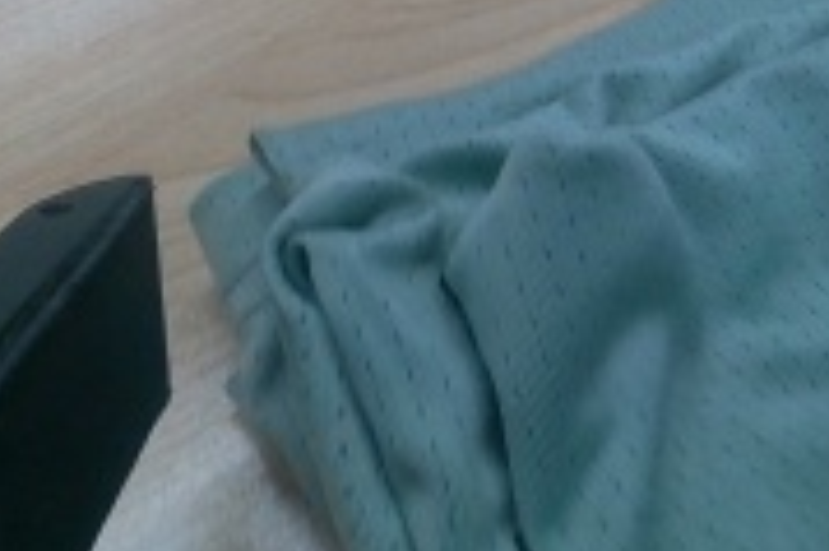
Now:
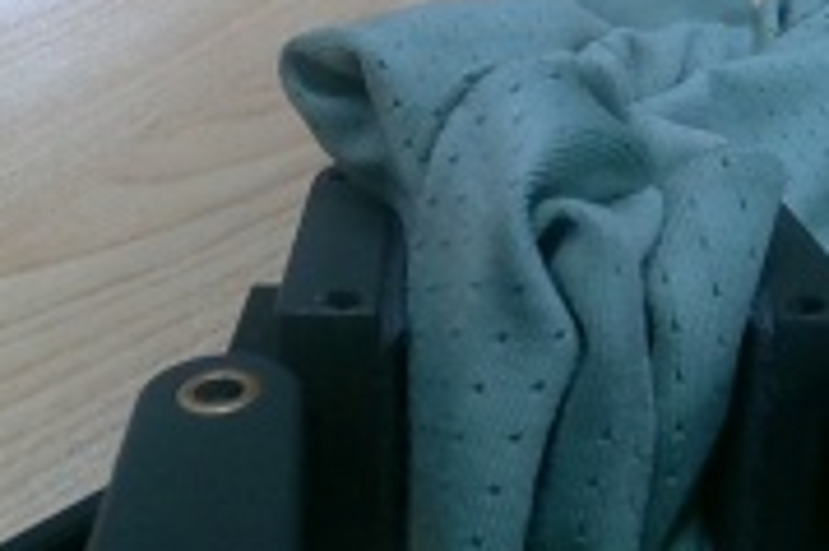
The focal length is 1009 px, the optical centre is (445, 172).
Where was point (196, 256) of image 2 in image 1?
hidden
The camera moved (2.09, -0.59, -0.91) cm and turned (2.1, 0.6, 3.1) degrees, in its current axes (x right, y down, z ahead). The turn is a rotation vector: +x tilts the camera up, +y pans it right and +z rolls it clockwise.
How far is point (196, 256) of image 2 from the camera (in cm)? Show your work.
Same point in image 1: hidden, so can't triangulate
Estimated depth ≈ 16.5 cm
